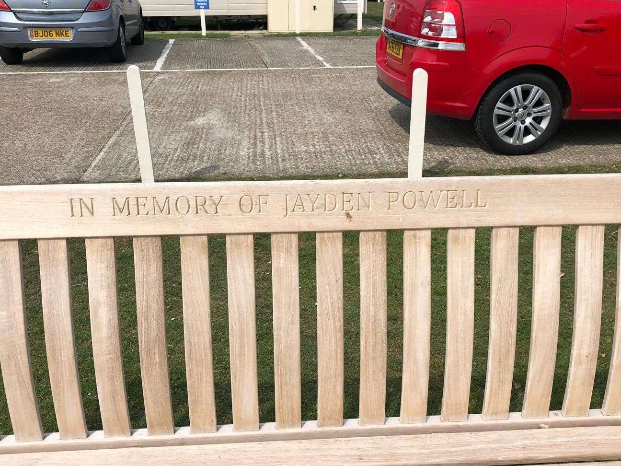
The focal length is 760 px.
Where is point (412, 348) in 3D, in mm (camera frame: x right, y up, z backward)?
(264, -300, -1971)

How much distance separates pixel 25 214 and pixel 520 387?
2248 mm

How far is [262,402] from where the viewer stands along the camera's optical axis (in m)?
3.09

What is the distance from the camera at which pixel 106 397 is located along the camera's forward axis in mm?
1905

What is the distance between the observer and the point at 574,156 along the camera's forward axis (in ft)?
22.2

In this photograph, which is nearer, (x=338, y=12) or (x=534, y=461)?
(x=534, y=461)

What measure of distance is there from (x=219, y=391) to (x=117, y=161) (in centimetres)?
390

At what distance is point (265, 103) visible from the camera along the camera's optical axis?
8947 mm

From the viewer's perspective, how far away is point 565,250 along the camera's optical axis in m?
4.69

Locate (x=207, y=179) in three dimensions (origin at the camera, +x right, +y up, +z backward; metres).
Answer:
(-0.81, 0.43, -6.05)

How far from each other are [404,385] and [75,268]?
2976mm

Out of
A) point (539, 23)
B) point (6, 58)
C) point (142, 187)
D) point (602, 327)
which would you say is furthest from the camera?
point (6, 58)

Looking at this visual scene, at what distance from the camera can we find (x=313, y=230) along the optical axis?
6.11 ft

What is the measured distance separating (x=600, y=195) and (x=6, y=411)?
240cm

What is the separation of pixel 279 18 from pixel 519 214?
1672 cm

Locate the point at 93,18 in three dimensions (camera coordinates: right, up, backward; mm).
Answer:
(-3118, 3082, -11082)

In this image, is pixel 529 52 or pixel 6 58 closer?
pixel 529 52

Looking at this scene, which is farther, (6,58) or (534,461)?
(6,58)

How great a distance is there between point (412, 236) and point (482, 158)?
4.91 meters

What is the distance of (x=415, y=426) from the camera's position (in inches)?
79.1

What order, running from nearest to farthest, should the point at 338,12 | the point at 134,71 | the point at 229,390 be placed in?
the point at 229,390 < the point at 134,71 < the point at 338,12

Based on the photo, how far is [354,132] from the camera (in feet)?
24.9

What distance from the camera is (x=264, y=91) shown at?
9.65m
